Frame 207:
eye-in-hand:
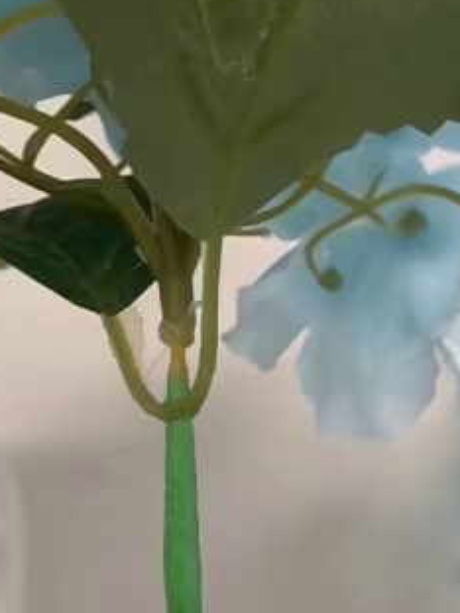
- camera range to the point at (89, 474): 262 mm
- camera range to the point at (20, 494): 253 mm
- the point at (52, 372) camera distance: 276 mm
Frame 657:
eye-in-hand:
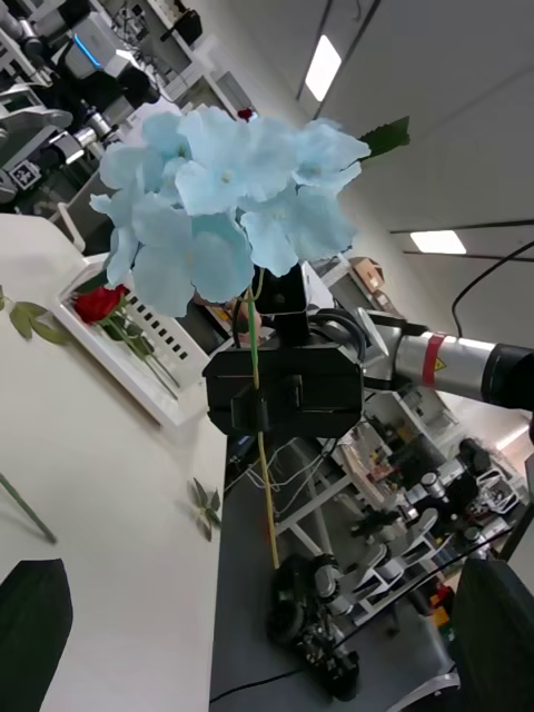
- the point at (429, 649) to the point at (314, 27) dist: 5825 mm
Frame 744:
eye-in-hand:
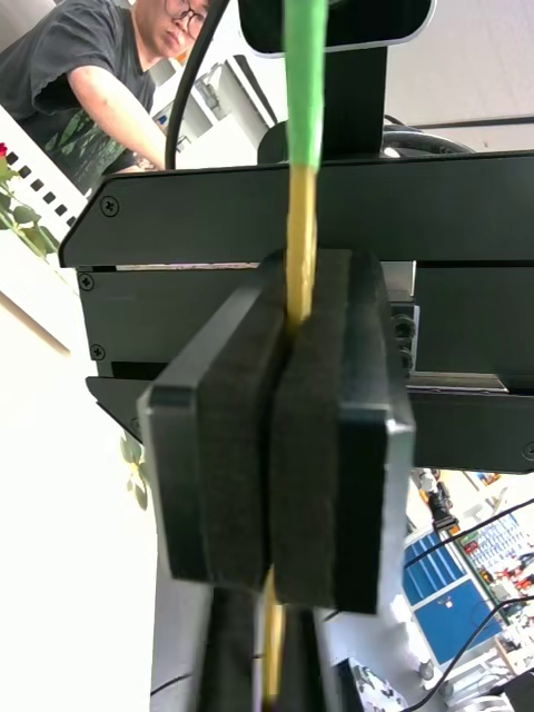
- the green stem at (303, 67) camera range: 54 mm
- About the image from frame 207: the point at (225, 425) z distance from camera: 285 mm
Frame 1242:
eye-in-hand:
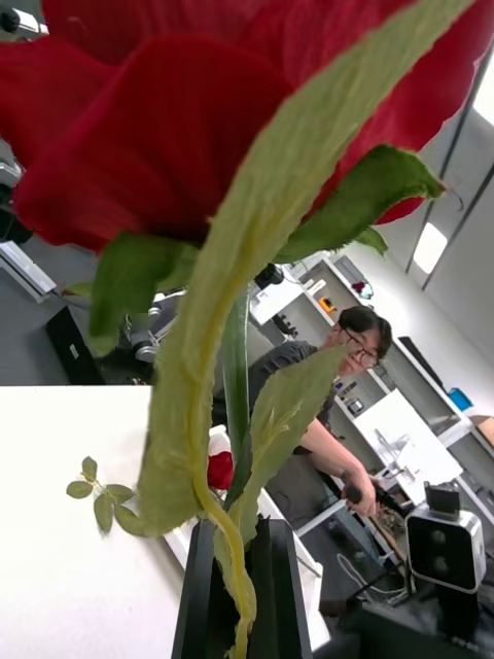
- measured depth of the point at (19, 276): 2340 mm
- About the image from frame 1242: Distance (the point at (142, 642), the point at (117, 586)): 71 mm
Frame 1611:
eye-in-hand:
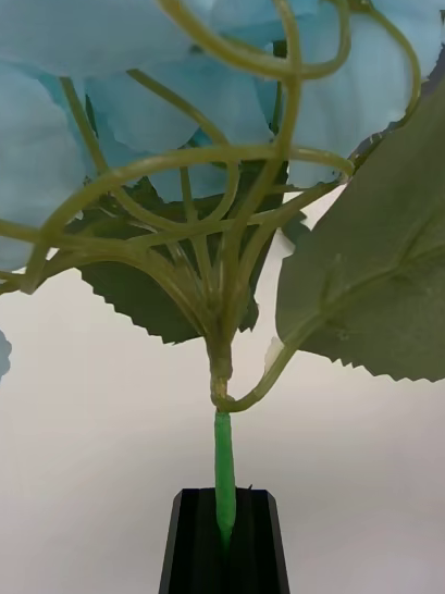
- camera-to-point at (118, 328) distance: 440 mm
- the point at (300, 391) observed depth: 482 mm
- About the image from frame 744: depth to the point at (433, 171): 82 mm
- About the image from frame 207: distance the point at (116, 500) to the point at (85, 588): 31 mm
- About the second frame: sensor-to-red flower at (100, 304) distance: 860 mm
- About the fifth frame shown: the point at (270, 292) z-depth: 501 mm
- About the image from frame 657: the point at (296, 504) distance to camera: 3366 mm
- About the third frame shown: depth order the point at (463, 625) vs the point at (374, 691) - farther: the point at (463, 625)
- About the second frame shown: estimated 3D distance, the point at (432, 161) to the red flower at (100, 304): 4010 mm
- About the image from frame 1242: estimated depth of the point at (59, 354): 2191 mm
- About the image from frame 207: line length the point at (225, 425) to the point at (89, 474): 53 mm
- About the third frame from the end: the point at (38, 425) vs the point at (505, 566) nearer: the point at (38, 425)
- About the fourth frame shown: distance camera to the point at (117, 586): 528 mm
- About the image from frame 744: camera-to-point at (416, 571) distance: 4013 mm
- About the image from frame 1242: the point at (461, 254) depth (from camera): 4108 mm
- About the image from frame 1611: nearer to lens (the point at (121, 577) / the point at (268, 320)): the point at (121, 577)
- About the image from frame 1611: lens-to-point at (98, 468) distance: 401 mm
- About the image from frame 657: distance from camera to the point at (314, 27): 4011 mm
